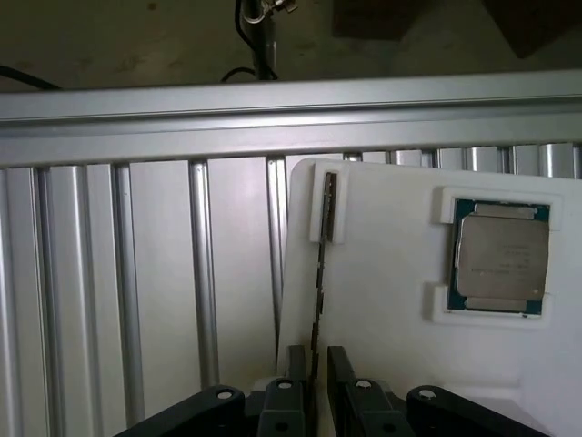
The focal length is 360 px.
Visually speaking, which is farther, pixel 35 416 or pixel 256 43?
pixel 256 43

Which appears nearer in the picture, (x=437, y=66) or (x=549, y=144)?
(x=549, y=144)

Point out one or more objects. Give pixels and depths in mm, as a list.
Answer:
- ram (318, 282): 173 mm
- white clip (326, 208): 152 mm
- tray (390, 346): 177 mm

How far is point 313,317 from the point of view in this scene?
178 millimetres

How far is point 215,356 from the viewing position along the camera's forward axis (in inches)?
7.29

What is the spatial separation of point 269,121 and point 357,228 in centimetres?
7.1

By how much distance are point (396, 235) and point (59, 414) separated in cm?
19.4

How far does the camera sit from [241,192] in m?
0.184

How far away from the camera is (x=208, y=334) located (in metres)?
0.185

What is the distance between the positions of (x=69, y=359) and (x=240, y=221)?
113 mm

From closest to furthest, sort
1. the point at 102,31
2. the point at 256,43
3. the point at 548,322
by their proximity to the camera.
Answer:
the point at 548,322 → the point at 256,43 → the point at 102,31

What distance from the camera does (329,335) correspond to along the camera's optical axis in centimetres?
17.7

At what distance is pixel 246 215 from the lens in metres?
0.184

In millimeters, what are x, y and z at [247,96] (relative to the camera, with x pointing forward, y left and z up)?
(183, 22, 64)

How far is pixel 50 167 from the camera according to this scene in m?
0.181

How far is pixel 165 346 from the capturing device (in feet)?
0.601

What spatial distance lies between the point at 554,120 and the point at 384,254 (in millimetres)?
115

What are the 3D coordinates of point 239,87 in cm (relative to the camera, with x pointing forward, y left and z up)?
(18.3, 2.6, 6.9)
